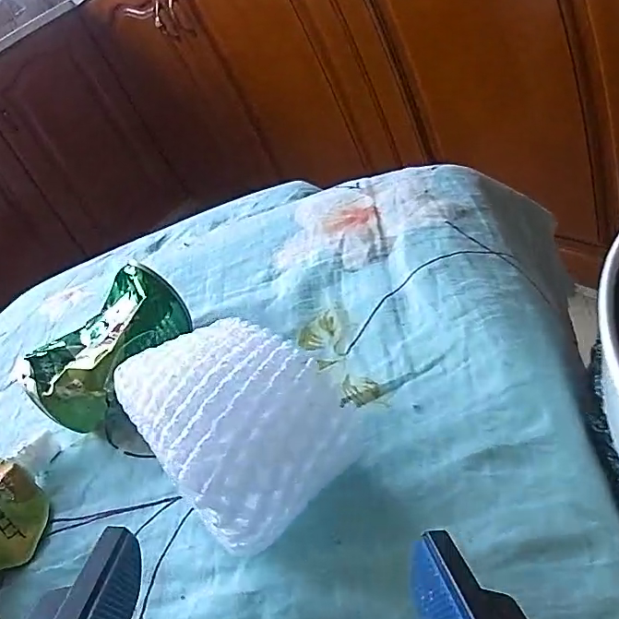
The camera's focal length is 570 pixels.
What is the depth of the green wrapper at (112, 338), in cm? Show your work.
Physical size ≈ 8.5 cm
Edge pixels: (42, 409), (167, 284)
Size in the image = √((167 - 42)² + (409 - 284)²) = 177 px
Distance = focal length · physical size / size in the image = 570 · 8.5 / 177 = 27.4 cm
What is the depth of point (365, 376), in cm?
22.1
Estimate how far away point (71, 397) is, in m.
0.257
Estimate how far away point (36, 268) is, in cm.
143.1
